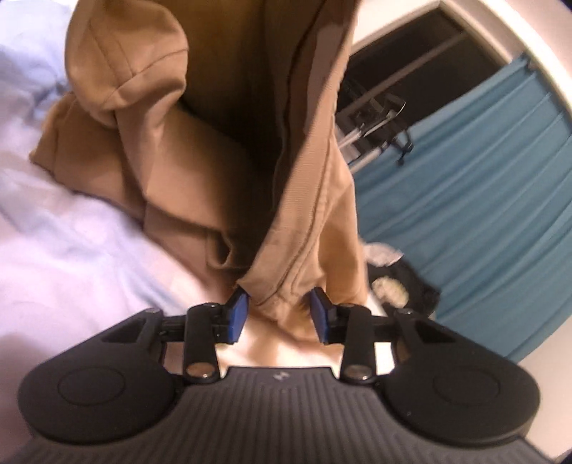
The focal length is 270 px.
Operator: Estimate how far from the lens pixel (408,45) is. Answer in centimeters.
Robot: ~138.5 cm
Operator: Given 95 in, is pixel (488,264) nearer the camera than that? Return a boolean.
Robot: True
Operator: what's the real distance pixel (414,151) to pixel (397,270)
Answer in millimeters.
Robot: ~669 mm
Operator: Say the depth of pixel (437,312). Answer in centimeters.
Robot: ~131.2 cm
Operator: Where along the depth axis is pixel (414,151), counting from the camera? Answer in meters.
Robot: ~1.286 m
